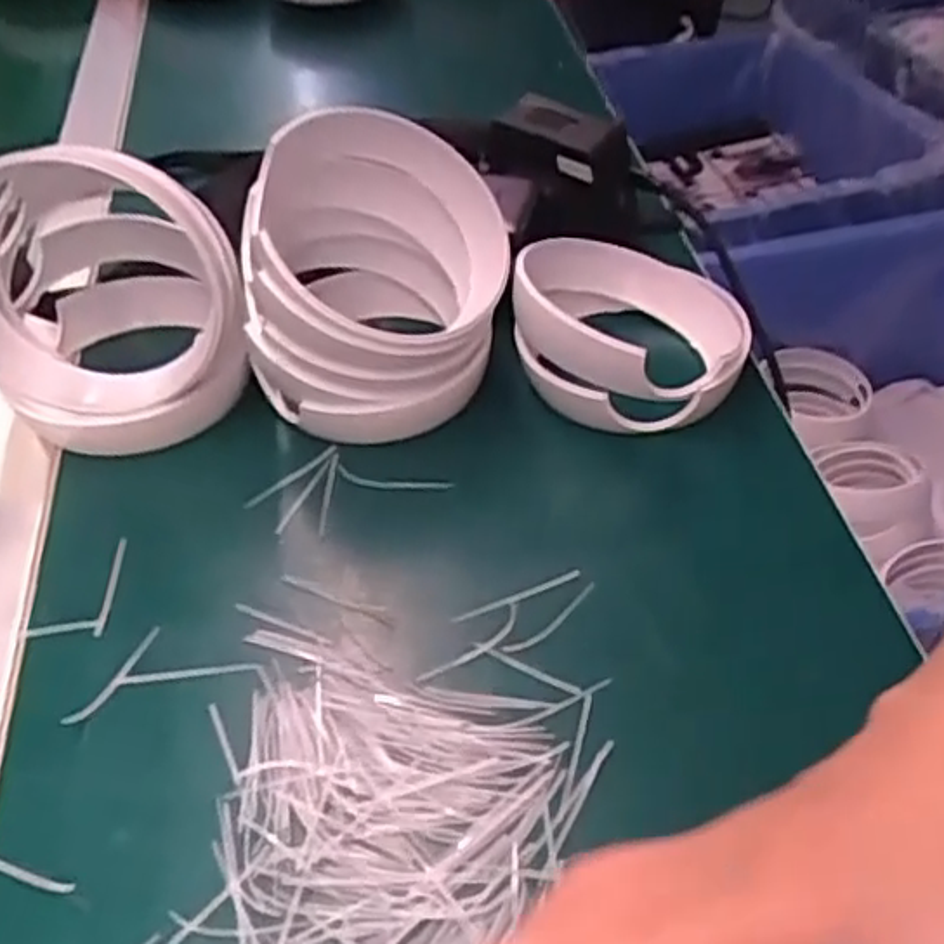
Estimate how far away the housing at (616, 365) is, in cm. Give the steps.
Endpoints: (514, 334), (751, 334)
Actual size ≈ 11.9 cm
Size in the image = 751 - 514 = 237 px
Focal length ≈ 1020 px
Distance from the camera = focal length × actual size / size in the image = 1020 × 11.9 / 237 = 51.2 cm
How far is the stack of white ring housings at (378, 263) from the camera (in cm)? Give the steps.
Endpoints: (368, 107), (368, 445)
Actual size ≈ 16.0 cm
Size in the image = 445 - 107 = 338 px
Distance from the camera = focal length × actual size / size in the image = 1020 × 16.0 / 338 = 48.3 cm
